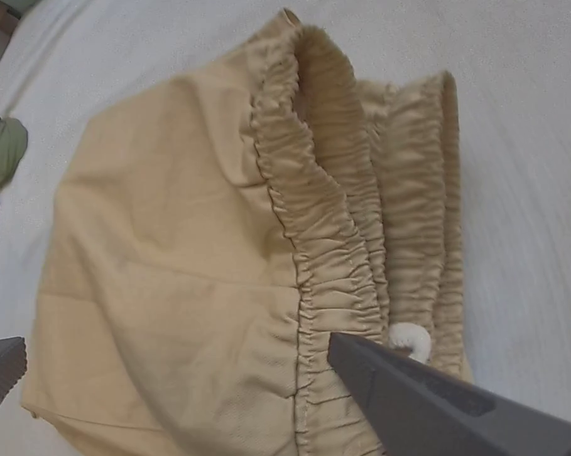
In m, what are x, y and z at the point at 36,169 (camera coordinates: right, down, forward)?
(-0.297, -0.066, 0.311)

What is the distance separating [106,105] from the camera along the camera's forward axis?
0.275 metres

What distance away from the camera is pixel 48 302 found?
6.42 inches

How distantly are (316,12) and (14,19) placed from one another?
143.6 cm

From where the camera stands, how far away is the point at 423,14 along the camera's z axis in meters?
0.163

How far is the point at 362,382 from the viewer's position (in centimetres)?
8.7

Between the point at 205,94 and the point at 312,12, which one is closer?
the point at 205,94

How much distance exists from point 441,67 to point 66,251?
232mm

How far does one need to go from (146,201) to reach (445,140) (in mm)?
147

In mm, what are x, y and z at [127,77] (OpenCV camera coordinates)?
(-153, -152, 276)

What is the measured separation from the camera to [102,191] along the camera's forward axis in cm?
18.4

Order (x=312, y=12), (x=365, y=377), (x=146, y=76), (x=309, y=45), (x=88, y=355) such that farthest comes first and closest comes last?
(x=146, y=76) → (x=312, y=12) → (x=88, y=355) → (x=309, y=45) → (x=365, y=377)

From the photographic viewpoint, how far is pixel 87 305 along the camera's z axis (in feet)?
0.513

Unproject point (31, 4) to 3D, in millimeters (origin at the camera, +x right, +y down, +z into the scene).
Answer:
(-905, -852, 782)

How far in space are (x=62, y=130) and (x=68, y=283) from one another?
0.246 metres

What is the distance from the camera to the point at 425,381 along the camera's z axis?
7.3 centimetres

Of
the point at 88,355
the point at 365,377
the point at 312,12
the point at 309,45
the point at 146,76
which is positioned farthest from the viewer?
the point at 146,76

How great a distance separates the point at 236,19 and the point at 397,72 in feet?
0.482

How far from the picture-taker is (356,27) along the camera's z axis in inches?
7.05

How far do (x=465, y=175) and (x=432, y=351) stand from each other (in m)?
0.070

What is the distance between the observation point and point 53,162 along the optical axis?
0.963ft

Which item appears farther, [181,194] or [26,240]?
[26,240]

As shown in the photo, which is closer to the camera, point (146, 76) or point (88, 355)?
point (88, 355)
